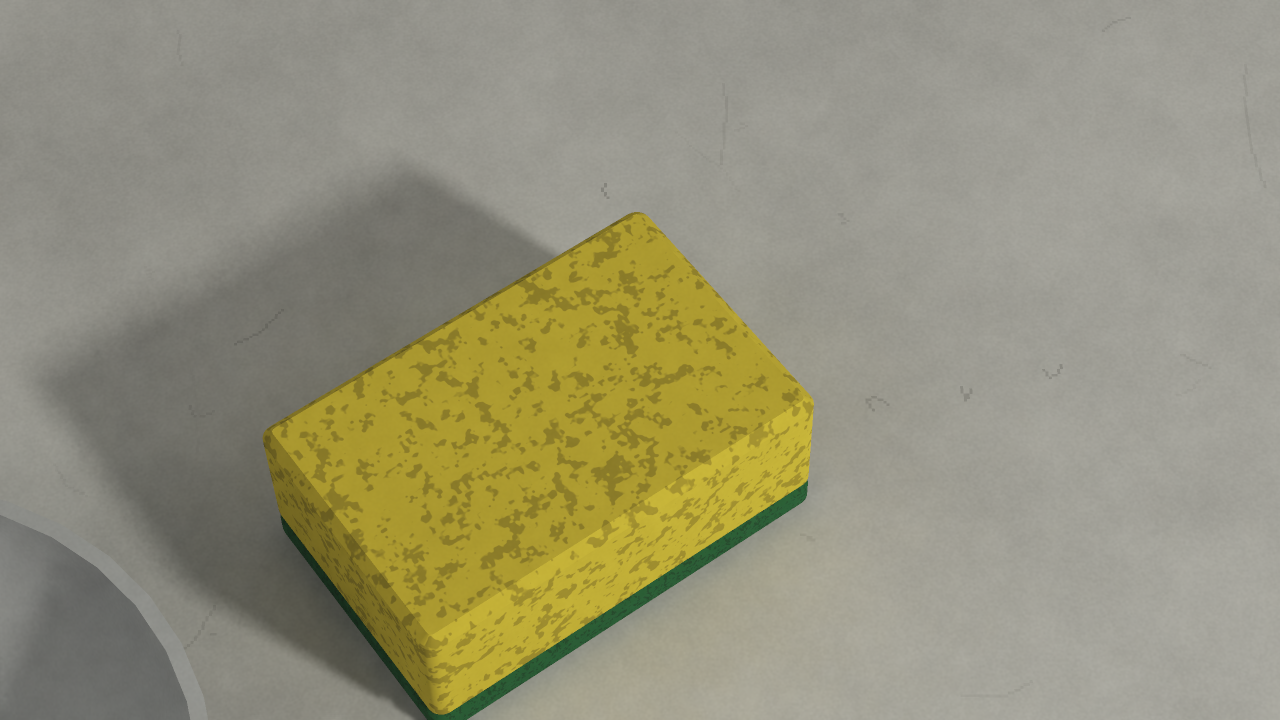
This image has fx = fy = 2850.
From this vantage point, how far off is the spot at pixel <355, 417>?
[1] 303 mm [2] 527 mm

2

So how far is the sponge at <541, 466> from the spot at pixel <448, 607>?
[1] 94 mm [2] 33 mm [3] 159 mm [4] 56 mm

2

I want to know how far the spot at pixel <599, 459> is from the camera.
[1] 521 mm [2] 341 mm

1

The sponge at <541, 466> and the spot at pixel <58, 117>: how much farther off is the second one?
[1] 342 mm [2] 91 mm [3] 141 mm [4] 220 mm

2

